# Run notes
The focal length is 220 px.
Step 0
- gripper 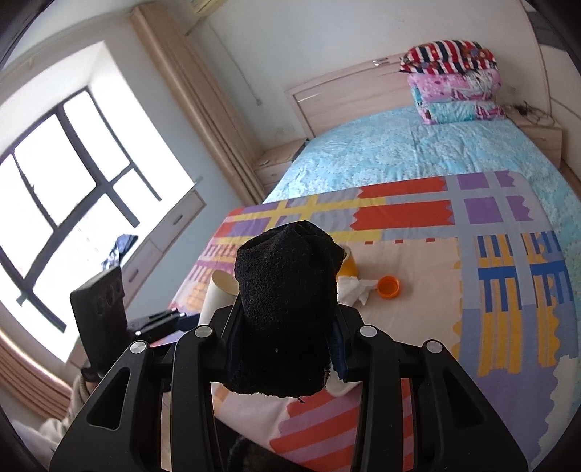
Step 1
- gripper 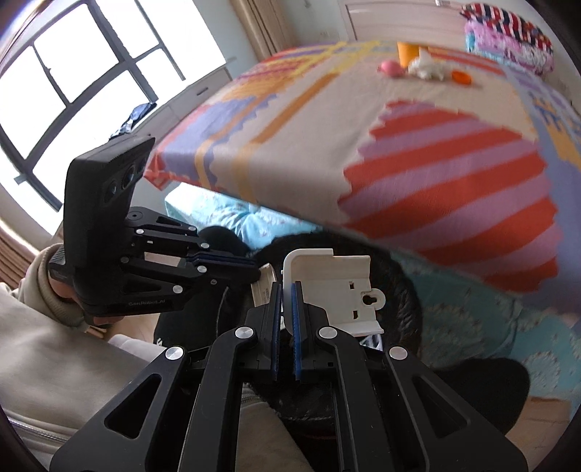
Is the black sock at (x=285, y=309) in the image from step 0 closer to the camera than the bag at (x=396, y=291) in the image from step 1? yes
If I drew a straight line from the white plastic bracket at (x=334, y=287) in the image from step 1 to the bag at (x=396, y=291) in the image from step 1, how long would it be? 10.5 centimetres
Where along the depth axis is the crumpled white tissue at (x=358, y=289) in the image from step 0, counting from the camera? 27.2 centimetres
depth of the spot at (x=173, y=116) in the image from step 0 145.3 centimetres
